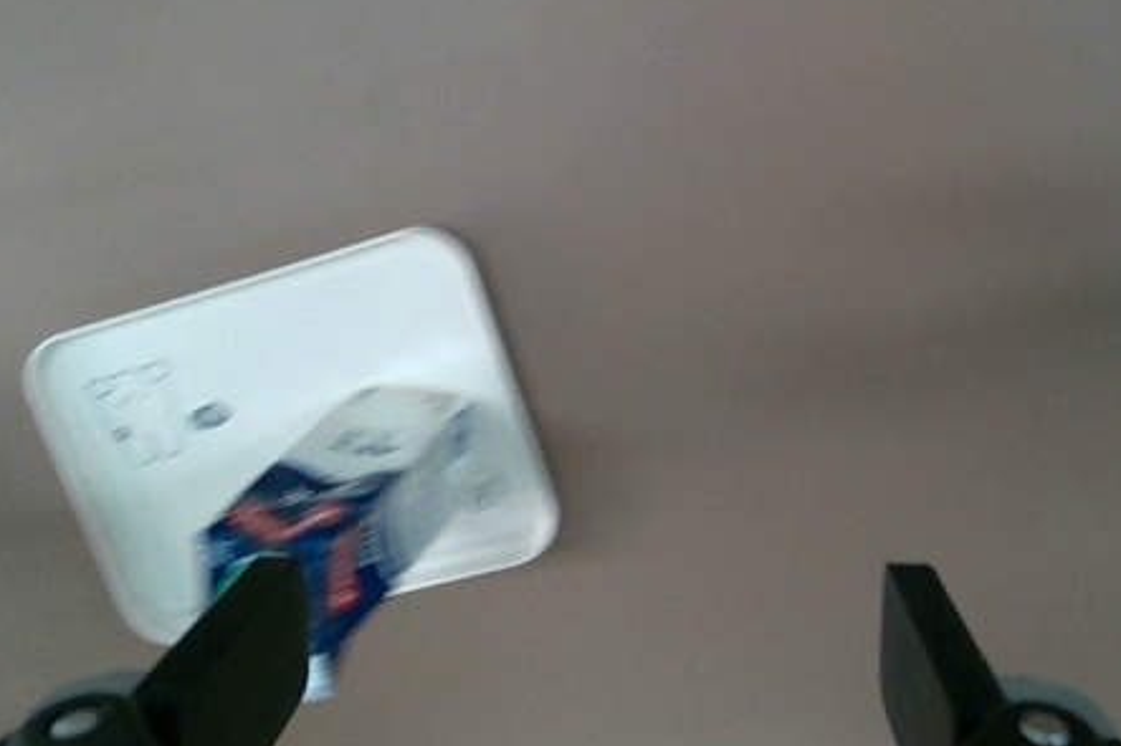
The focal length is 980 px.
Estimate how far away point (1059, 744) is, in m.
0.101
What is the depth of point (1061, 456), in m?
0.569
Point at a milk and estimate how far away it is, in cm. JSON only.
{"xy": [322, 519], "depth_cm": 43.8}
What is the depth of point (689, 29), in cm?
54.7
